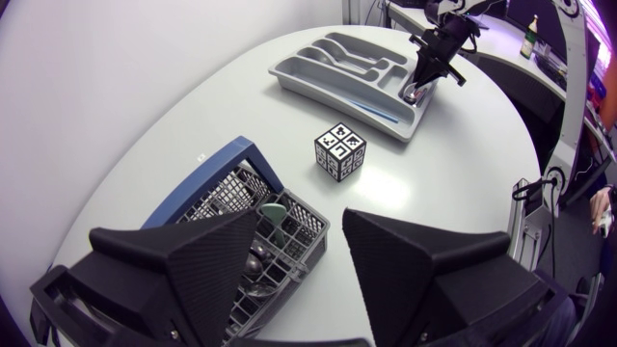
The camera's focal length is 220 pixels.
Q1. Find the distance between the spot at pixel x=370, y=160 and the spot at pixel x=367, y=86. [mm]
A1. 169 millimeters.

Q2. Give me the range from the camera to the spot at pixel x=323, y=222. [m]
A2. 0.209 meters.

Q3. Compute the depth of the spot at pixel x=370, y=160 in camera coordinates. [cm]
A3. 38.1 centimeters.

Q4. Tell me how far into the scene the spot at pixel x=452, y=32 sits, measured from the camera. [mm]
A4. 303 millimeters.

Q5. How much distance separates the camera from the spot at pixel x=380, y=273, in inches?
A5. 2.6 inches.

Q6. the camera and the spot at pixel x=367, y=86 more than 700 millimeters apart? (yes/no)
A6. No.

